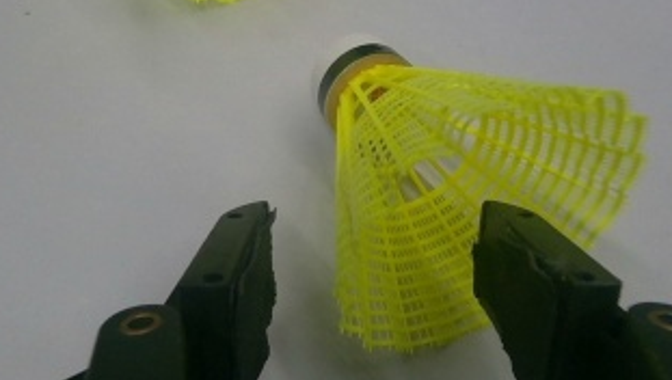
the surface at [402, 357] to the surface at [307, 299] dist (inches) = 1.1
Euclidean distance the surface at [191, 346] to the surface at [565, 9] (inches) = 6.9
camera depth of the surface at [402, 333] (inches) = 4.4
